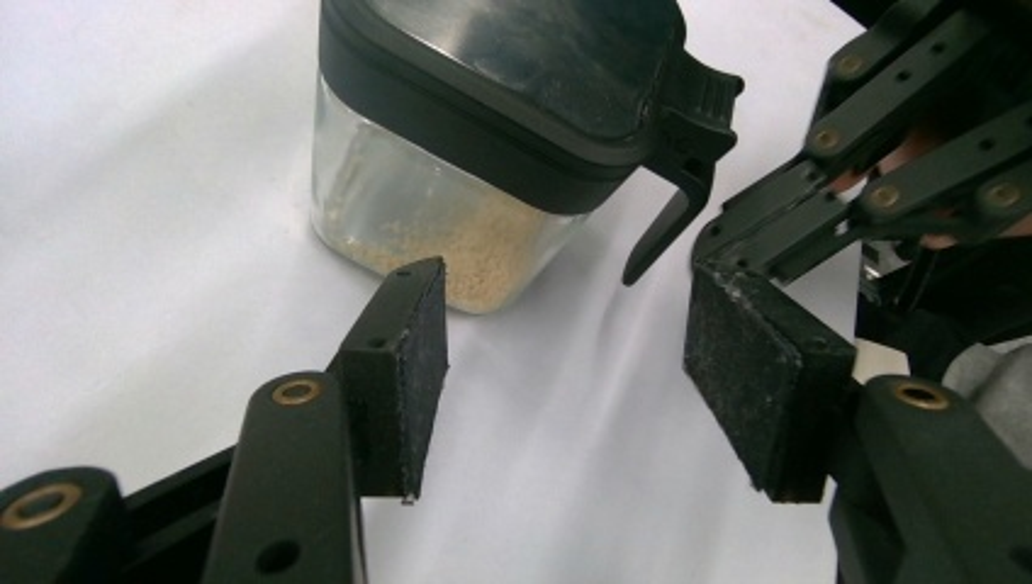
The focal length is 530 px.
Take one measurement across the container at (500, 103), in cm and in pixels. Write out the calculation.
Real size ≈ 9.9 cm
Edge pixels: (315, 156), (719, 156)
Size in the image = 719 − 315 = 404 px
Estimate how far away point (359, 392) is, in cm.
7.2
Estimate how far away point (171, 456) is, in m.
0.131
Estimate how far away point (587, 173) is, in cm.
10.5
